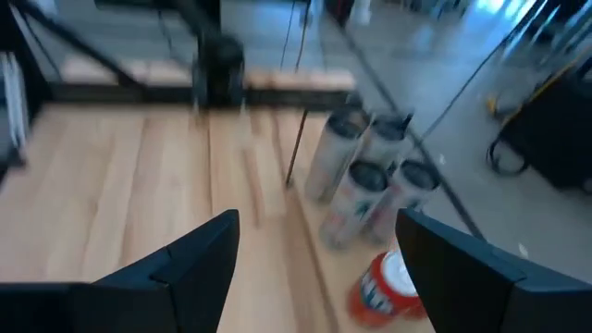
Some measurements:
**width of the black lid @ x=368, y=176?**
5.1 centimeters

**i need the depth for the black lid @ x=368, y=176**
37.7 centimeters, roughly.

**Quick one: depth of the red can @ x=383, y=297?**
The depth is 33.2 centimeters.

